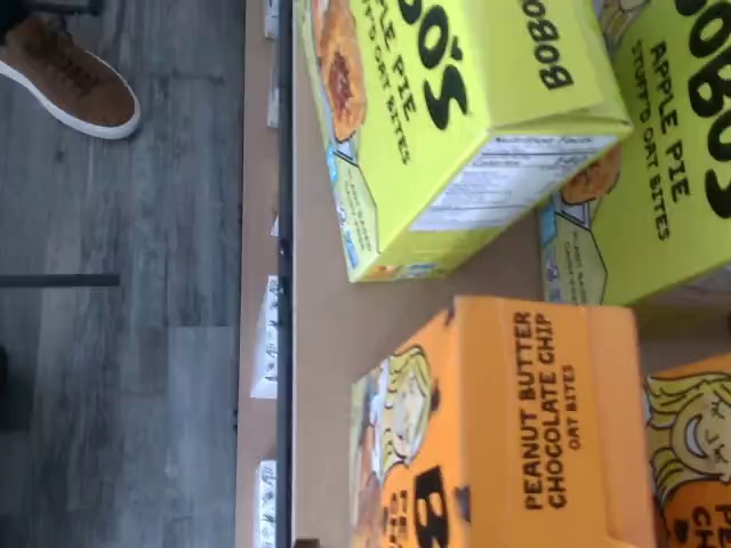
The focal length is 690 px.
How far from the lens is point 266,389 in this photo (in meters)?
0.850

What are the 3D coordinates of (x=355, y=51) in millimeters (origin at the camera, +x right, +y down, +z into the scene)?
(-8, -93, 273)

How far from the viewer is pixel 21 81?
3.395 ft

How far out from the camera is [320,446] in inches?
11.76

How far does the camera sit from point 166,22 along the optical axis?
1152 millimetres

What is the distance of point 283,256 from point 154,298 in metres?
0.727

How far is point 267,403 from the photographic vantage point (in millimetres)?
936

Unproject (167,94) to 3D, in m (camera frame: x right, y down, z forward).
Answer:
(-0.334, -0.309, 1.113)

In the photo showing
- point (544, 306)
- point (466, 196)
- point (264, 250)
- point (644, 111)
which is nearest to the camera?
point (544, 306)

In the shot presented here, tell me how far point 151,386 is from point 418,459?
0.860 metres

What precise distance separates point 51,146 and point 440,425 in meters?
1.042

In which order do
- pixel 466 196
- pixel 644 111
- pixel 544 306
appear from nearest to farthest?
pixel 544 306 → pixel 466 196 → pixel 644 111

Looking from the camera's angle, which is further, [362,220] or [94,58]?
[94,58]

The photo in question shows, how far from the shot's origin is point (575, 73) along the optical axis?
19.4 centimetres

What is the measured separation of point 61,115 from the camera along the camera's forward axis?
3.385 feet

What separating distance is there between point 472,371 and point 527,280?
187 mm

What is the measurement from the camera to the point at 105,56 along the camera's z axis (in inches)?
43.78

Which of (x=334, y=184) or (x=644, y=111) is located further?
(x=334, y=184)

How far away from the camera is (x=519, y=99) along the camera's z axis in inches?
7.43

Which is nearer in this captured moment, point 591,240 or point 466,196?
point 466,196

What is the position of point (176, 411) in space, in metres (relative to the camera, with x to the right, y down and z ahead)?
(-0.280, 0.176, 0.973)

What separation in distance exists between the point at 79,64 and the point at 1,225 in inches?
10.32

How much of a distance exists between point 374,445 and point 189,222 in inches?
34.51
